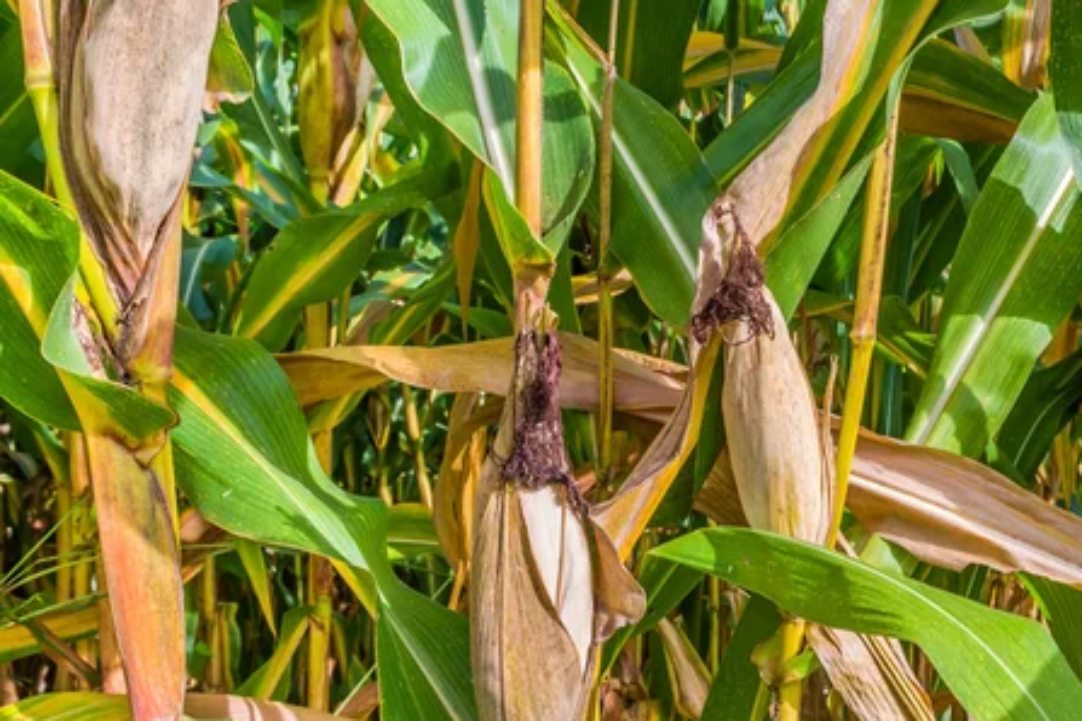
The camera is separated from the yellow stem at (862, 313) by 121.6 centimeters.
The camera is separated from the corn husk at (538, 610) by 113.4 centimeters.
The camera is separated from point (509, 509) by 112.6 centimeters.
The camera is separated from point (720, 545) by 119.0 centimeters.
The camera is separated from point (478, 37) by 130.2 centimeters.
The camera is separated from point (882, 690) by 126.9 centimeters.
